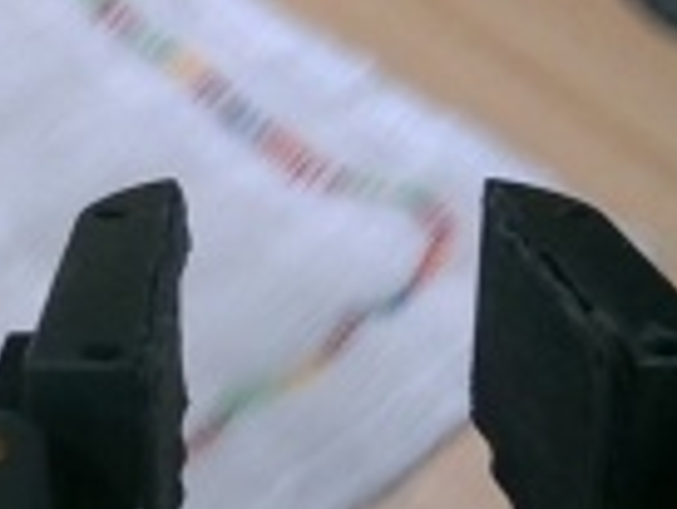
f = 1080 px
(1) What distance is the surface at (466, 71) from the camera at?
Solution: The distance between the lens and the surface at (466, 71) is 25.1 cm.
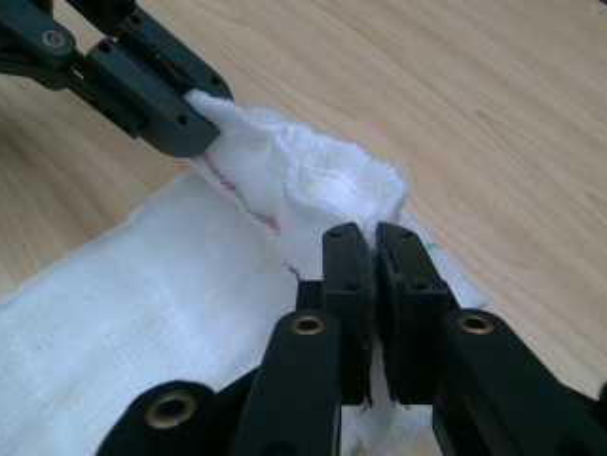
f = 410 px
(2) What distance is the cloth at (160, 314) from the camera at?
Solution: The distance between the lens and the cloth at (160, 314) is 16.2 cm.
